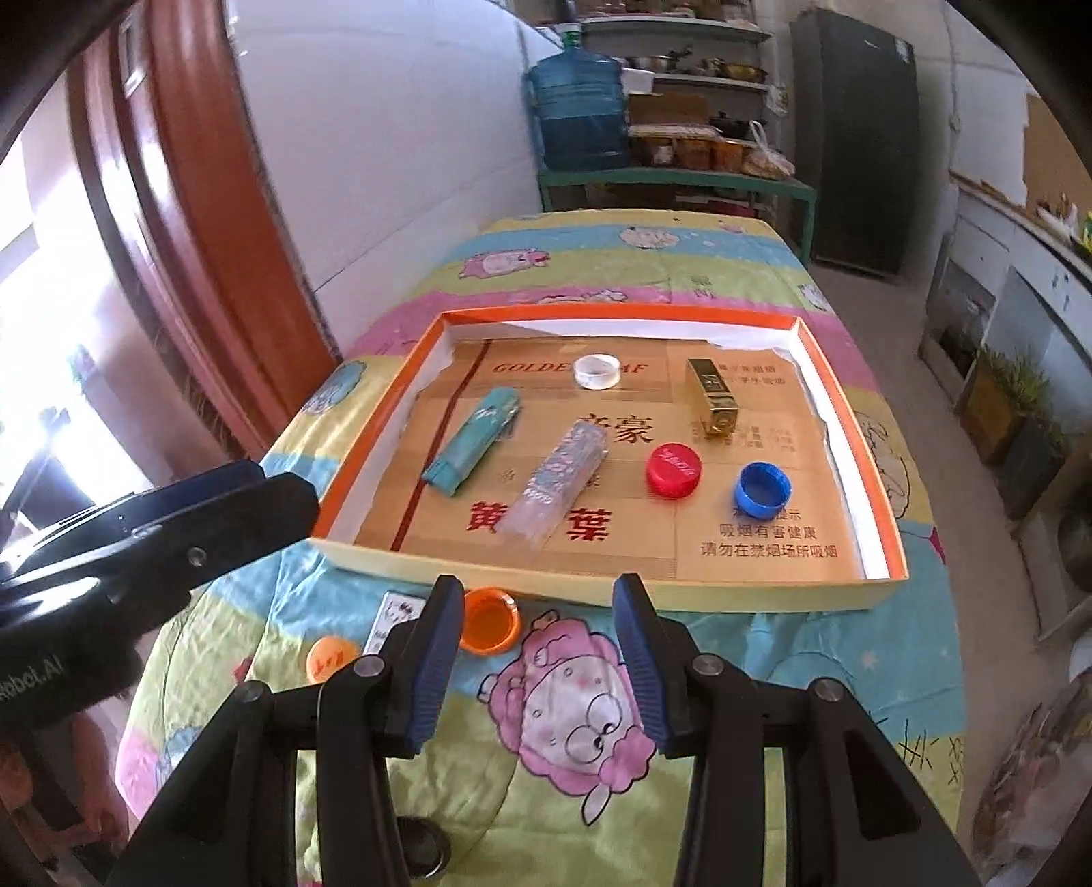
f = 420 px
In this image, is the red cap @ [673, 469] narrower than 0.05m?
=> yes
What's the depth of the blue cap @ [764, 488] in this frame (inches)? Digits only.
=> 8.1
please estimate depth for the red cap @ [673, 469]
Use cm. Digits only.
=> 21.3
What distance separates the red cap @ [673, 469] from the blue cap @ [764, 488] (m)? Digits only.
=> 0.053
